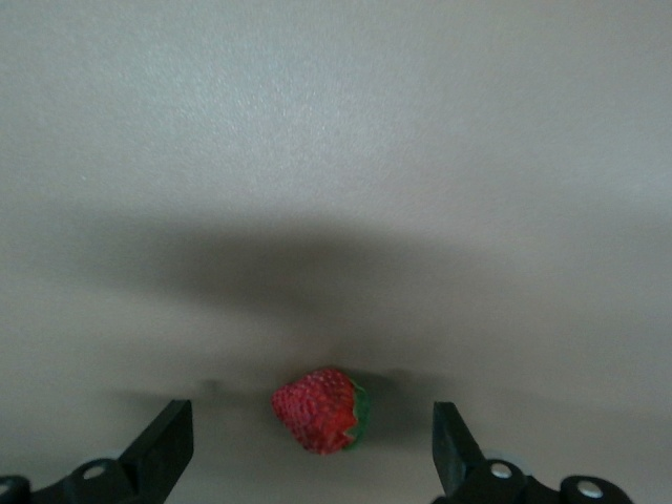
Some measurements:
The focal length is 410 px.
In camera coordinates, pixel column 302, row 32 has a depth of 5.8 in.
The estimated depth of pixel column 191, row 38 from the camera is 5.6 in.
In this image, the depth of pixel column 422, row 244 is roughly 6.5 in.
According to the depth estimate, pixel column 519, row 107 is 6.3 in from the camera.
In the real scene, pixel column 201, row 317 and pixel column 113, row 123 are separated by 3.1 in, point to point.
